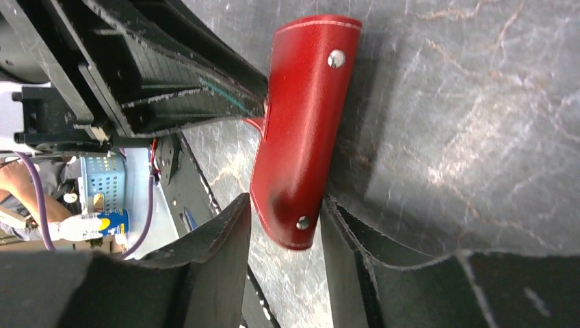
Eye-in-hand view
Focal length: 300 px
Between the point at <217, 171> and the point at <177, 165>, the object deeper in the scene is the point at <177, 165>.
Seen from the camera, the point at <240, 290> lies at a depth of 10.9 cm.
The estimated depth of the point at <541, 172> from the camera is 8.8 cm.
